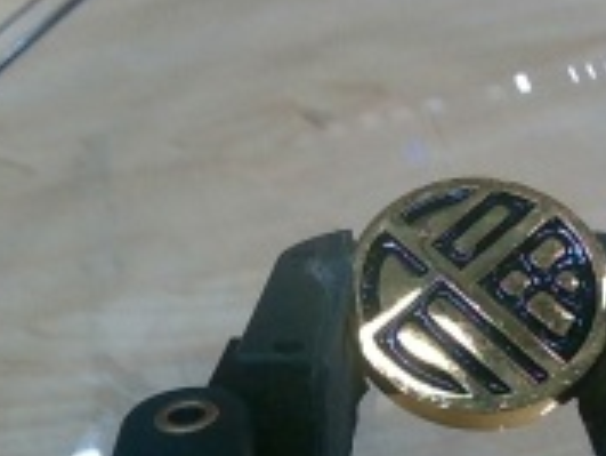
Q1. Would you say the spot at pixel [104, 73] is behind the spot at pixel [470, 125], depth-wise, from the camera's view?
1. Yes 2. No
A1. 1. Yes

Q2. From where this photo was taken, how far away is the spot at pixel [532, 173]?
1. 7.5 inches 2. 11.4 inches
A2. 1. 7.5 inches

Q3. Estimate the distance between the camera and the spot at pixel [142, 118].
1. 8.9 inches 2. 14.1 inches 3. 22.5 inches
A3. 1. 8.9 inches

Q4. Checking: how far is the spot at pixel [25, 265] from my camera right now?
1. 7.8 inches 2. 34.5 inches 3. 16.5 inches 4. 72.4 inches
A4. 1. 7.8 inches

